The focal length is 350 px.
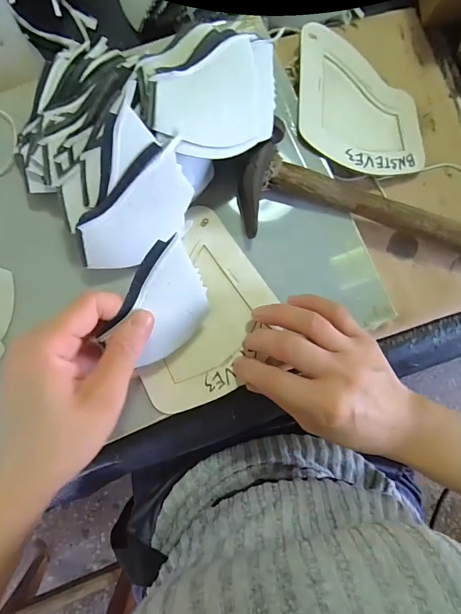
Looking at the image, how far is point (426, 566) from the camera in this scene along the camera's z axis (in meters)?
0.168

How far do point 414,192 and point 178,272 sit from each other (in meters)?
0.243

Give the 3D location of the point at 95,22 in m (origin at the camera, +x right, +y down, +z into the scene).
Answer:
(-0.128, -0.271, 0.333)

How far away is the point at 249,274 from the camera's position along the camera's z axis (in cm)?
27.5

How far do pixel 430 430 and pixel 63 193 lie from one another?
0.977 feet

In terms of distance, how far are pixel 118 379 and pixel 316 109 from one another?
0.268 metres

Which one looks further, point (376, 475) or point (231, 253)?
point (376, 475)

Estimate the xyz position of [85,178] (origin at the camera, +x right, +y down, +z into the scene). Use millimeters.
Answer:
(-97, -86, 233)

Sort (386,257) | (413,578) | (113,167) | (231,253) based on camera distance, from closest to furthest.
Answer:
(413,578) → (113,167) → (231,253) → (386,257)

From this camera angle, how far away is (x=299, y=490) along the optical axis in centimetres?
28.7

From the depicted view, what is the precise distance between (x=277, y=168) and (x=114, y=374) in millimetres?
190

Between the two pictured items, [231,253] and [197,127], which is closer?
[197,127]

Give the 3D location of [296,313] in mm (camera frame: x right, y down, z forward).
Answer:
(44, 4, 234)

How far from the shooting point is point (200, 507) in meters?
0.339

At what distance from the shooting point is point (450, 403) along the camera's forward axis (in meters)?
1.123

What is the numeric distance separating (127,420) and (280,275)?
16.4 centimetres

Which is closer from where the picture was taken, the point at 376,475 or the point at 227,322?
the point at 227,322

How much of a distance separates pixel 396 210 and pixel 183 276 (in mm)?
187

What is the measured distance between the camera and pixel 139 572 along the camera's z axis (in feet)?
1.056

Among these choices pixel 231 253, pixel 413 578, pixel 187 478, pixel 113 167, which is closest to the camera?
pixel 413 578

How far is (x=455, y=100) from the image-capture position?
1.090ft

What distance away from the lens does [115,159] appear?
214 mm

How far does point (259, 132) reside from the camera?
25.1cm
